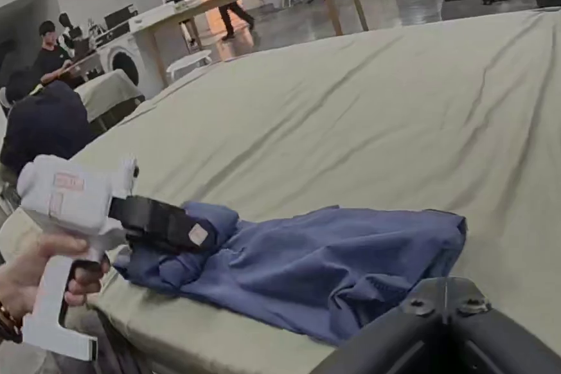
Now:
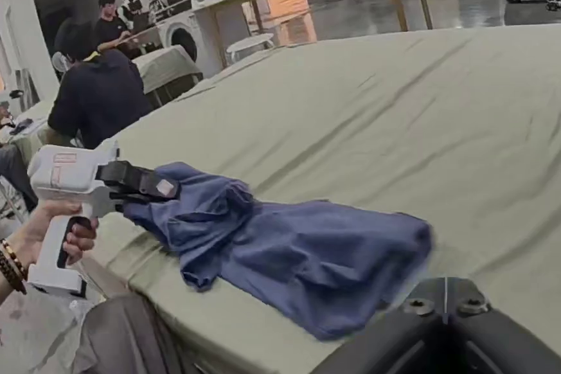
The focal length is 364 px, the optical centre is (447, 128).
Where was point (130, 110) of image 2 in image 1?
[76, 139]
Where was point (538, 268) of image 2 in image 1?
hidden
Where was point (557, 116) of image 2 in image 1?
[473, 102]
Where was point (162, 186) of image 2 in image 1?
moved
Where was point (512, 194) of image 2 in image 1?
[425, 178]
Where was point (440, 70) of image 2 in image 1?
[366, 70]
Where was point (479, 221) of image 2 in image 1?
[393, 205]
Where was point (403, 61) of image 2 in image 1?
[332, 65]
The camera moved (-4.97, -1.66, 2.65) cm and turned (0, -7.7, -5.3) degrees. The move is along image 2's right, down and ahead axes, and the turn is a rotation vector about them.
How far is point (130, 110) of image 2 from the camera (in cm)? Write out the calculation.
In image 1: (76, 139)
Lens distortion: too large to triangulate
Depth by eye: about 122.3 cm
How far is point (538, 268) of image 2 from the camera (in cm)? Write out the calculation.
In image 1: hidden, so can't triangulate
Depth by eye: about 32.2 cm
